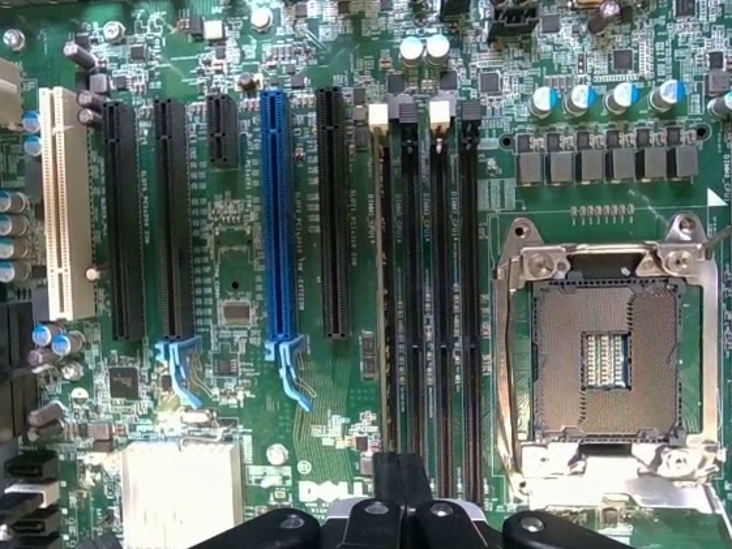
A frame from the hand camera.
**Give me the range from the camera to the spot at column 247, row 309.**
19.7 cm

**What is the direct line distance between the open processor socket at column 608, row 355 and the spot at column 247, row 309?**
13.4 cm

**Camera distance of the open processor socket at column 608, row 355?**
18.5 cm

**Depth of the spot at column 354, row 77 from the viewer?**
19.0 cm

**What's the as-the-crow-flies distance from the spot at column 41, row 497 to the spot at column 245, row 377?**
9.4 cm

**Give me the depth of the spot at column 41, row 497.**
19.7 cm

**need distance the spot at column 620, row 505 to the spot at column 450, row 153**
14.3 cm

